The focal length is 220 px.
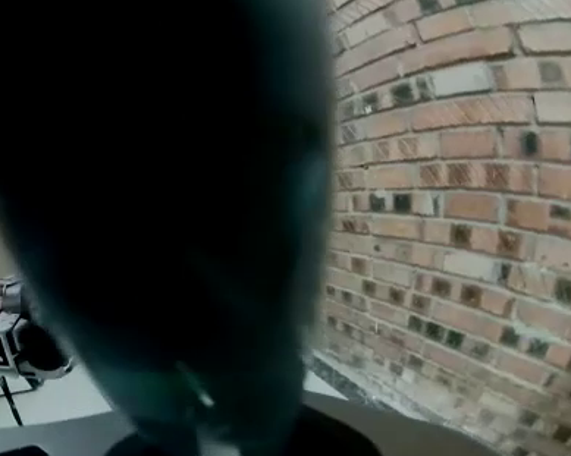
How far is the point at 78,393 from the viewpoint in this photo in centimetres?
65.2

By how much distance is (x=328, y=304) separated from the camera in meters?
0.77

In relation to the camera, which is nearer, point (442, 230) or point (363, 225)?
point (442, 230)

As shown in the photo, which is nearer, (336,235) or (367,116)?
(367,116)

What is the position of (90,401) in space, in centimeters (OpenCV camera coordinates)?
(-97.0, 83.6, 62.6)

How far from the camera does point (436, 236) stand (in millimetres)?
458

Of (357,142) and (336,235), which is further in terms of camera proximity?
(336,235)

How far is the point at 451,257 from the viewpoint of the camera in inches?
17.16

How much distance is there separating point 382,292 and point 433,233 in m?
0.21

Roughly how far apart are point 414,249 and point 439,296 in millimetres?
124

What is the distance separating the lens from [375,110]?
50.8 cm

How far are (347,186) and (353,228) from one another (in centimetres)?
11.4

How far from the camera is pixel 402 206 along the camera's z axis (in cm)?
51.1

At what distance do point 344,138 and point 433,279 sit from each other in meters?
0.41

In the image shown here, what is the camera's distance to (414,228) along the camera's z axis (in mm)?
496

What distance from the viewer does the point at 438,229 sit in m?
0.45

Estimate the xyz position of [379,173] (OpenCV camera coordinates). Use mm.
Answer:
(228, -136, 542)
